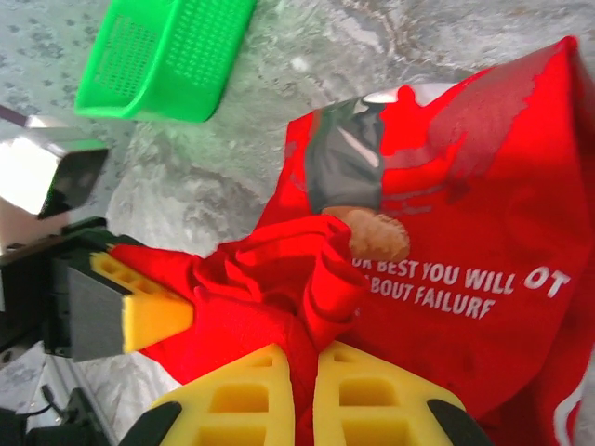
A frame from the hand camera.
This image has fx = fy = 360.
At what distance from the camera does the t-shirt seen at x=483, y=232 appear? 165 millimetres.
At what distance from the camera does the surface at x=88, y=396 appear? 506 millimetres.
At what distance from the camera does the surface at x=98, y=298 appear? 190 millimetres.
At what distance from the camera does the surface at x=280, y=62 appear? 386 millimetres.
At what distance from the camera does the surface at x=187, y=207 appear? 445 millimetres.
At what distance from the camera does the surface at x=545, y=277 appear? 144 millimetres.
